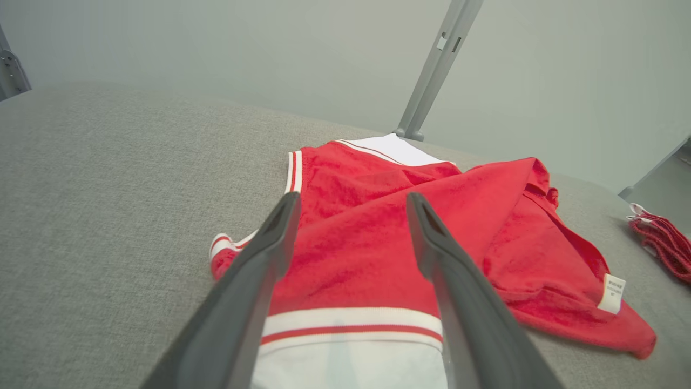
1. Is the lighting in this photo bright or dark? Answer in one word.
Bright
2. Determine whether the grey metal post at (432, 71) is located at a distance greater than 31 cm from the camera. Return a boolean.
True
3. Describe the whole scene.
A crumpled red and white fabric item lies on a grey textured surface, with another bundle of red fabric at the right edge. Two dark gripper fingers reach in from the bottom of the view. Behind the surface are a pale plain background and a slanted grey metal post.
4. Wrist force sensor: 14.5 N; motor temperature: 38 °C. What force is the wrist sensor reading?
The wrist force sensor reads 14.5 N.
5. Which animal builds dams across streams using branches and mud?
The beaver
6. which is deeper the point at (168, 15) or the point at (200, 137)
The point at (168, 15).
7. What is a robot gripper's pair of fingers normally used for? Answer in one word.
Grasping
